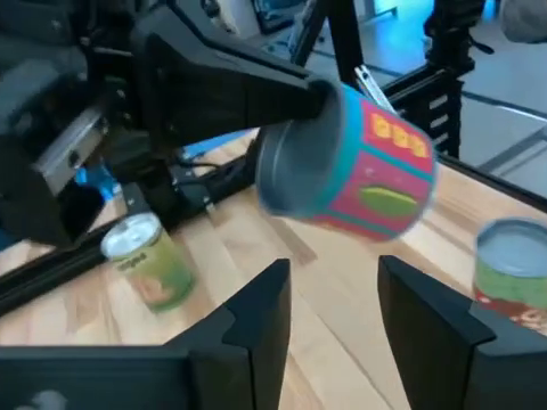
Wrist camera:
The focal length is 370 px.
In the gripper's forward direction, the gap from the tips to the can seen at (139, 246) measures 255 millimetres.
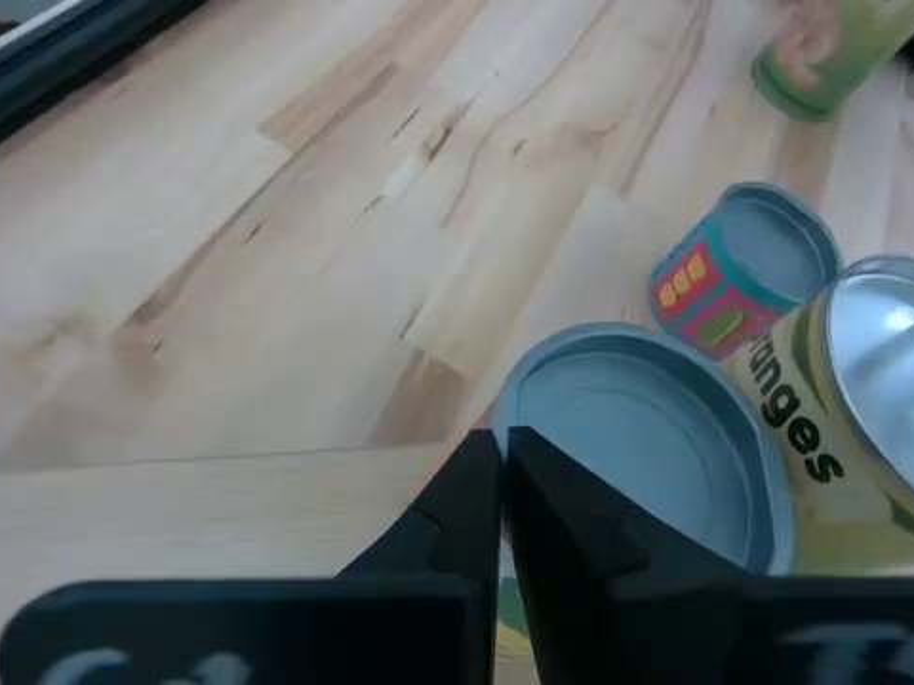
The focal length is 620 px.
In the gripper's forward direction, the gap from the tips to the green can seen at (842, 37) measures 325 millimetres.
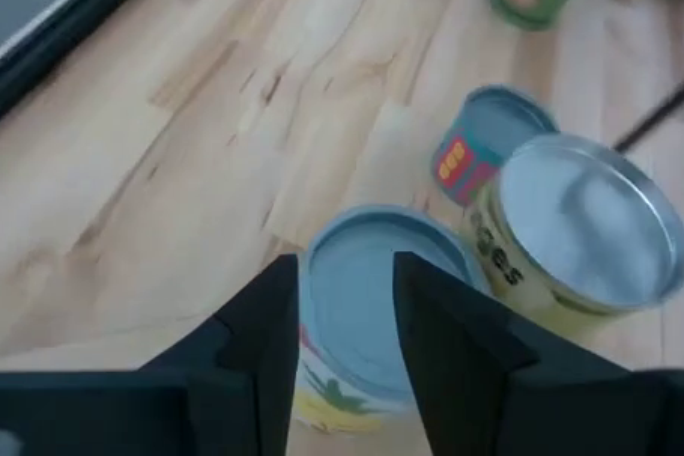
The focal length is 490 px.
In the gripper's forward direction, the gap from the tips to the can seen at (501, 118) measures 219 millimetres.
